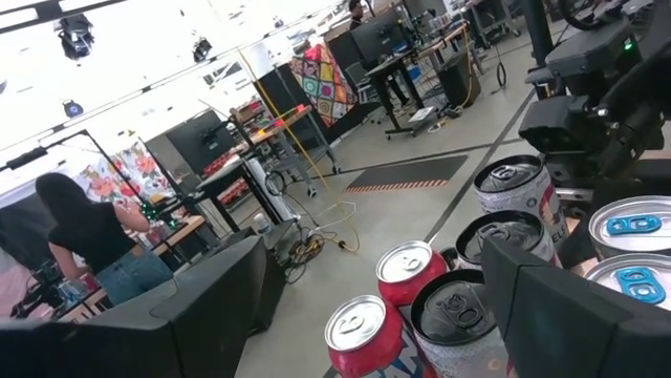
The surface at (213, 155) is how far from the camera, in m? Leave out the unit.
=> 3.120
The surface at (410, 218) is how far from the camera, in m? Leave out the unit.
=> 2.664
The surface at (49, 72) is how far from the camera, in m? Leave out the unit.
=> 3.551
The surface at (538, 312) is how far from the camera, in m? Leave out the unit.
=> 0.076
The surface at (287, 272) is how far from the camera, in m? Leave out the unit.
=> 2.940
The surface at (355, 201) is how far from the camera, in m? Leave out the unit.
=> 3.472
